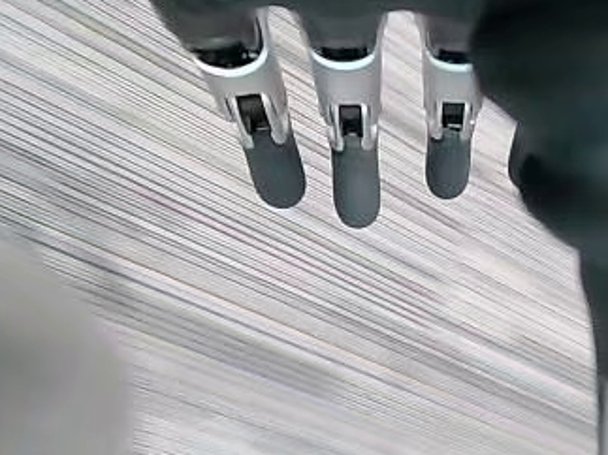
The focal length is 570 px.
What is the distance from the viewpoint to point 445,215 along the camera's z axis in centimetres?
59.9

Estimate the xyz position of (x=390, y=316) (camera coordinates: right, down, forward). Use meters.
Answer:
(0.090, 0.092, 0.577)

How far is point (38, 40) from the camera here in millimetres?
520

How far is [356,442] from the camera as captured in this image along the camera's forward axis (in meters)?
0.557

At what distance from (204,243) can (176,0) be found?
45.1cm

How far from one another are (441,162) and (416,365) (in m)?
0.444

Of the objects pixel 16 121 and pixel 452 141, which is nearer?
pixel 452 141

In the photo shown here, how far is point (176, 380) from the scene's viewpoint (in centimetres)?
52.3

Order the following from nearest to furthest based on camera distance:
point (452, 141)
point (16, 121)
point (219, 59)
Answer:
point (219, 59) < point (452, 141) < point (16, 121)

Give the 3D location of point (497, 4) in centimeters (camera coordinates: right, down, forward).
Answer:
(2.0, -2.3, 5.8)

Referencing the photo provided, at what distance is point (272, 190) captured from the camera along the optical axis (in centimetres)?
17.1

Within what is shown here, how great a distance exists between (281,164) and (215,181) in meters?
0.389

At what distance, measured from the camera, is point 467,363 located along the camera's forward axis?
1.943 ft

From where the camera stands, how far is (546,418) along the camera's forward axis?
608 mm

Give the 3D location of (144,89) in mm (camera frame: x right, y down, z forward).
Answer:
(-131, -116, 535)

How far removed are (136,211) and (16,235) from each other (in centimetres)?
9.0

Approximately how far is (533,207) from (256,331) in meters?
0.497

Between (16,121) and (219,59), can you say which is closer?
(219,59)

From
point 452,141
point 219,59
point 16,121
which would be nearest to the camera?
point 219,59

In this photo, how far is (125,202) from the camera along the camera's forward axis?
524 millimetres

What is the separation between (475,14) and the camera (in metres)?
0.069

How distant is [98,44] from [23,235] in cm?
16.9
